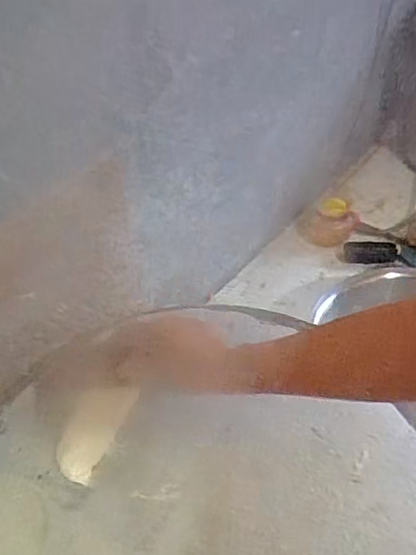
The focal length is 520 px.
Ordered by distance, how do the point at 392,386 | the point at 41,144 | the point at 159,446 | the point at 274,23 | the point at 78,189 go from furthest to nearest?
1. the point at 274,23
2. the point at 78,189
3. the point at 41,144
4. the point at 159,446
5. the point at 392,386

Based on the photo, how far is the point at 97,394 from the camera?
557 millimetres

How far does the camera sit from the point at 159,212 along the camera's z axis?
0.866 metres

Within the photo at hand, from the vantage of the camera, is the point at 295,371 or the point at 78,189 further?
the point at 78,189

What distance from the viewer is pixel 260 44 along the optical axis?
0.951 m

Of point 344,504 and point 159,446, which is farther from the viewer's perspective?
point 159,446

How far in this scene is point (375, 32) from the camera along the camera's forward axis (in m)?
1.237

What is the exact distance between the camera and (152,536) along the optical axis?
17.83 inches

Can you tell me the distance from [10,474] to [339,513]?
338 mm

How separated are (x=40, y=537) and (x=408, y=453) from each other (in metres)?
0.379

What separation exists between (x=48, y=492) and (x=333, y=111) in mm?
1093

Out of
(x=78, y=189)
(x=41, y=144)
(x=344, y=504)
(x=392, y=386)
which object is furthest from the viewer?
(x=78, y=189)

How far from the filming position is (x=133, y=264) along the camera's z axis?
860 millimetres

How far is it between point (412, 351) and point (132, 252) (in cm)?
52.7

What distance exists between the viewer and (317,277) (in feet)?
3.715

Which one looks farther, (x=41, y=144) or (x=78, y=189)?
(x=78, y=189)

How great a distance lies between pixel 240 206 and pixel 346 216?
0.253 metres

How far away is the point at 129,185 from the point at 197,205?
191 millimetres

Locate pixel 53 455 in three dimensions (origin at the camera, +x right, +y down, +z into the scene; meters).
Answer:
(-0.163, 0.187, 0.523)

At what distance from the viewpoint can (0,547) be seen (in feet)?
1.510

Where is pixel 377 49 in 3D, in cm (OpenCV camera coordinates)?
(37.1, -47.9, 127.0)

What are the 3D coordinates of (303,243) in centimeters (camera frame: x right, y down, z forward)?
(21.4, -6.5, 120.4)

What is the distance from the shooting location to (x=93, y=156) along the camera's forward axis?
27.74 inches
